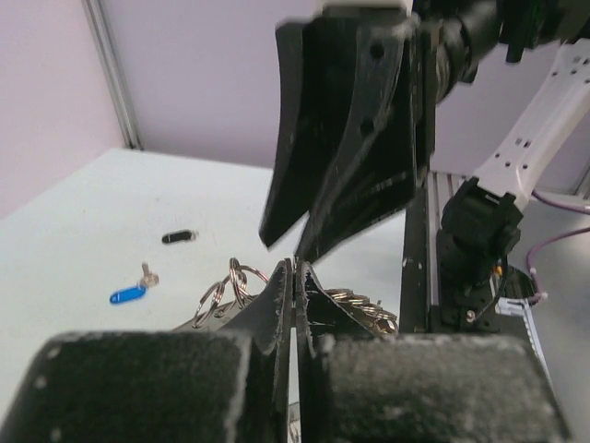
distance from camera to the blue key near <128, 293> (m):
0.494
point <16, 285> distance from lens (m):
0.510
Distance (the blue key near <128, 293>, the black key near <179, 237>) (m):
0.128
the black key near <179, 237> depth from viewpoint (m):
0.591
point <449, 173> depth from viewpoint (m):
0.770
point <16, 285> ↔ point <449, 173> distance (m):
0.798
